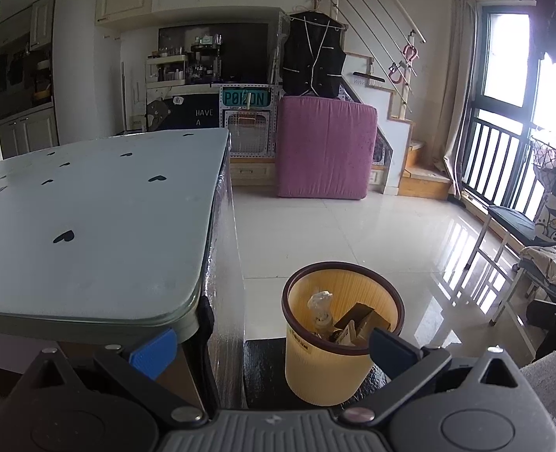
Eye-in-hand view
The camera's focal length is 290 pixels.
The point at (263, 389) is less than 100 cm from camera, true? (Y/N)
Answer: Y
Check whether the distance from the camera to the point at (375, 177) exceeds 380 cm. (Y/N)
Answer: N
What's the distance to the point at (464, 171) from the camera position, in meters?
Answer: ~2.510 m
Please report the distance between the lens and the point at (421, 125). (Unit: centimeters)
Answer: ~264.3 cm
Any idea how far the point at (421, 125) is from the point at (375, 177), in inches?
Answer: ~36.2 in
